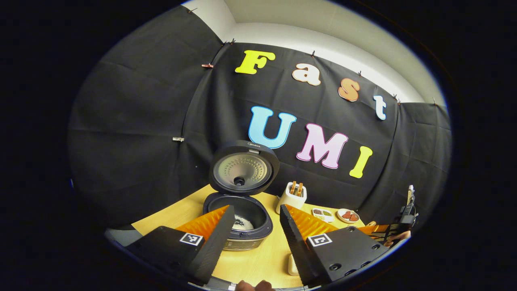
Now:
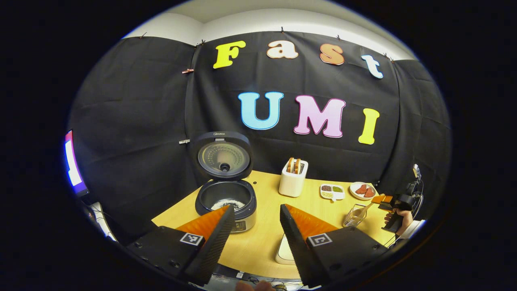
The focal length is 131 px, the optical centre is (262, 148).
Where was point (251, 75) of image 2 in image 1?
[271, 91]
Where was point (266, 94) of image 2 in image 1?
[280, 114]
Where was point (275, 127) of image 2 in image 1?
[279, 149]
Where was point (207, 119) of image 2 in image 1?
[210, 122]
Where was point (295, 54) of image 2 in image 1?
[318, 82]
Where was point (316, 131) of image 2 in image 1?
[316, 160]
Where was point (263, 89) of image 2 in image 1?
[278, 108]
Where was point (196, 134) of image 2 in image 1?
[192, 134]
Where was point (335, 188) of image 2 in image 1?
[325, 212]
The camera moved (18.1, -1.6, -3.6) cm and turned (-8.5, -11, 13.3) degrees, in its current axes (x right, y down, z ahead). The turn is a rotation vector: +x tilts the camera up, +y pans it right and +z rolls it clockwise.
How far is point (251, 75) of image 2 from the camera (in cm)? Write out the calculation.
Match in image 1: (271, 91)
Lens distortion: too large to triangulate
Depth ~ 83.6 cm
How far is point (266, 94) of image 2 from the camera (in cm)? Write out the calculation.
Match in image 1: (280, 114)
Lens distortion: too large to triangulate
Depth ~ 85.1 cm
